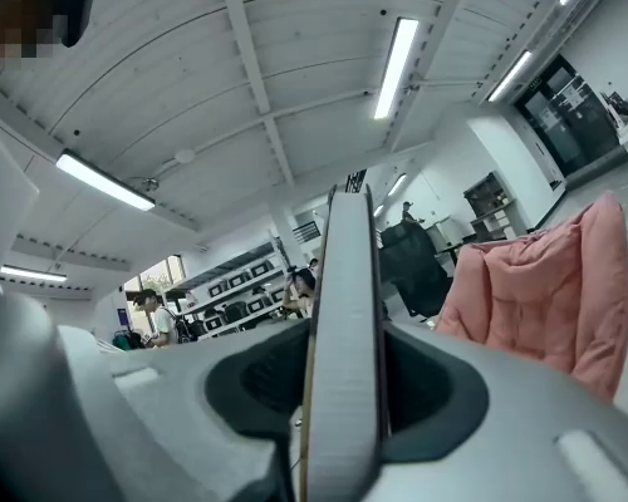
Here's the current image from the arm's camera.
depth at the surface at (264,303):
295.0 centimetres
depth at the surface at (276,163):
303.1 centimetres
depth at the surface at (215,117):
177.1 centimetres
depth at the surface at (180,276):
403.2 centimetres
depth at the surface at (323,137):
282.7 centimetres
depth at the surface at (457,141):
293.2 centimetres
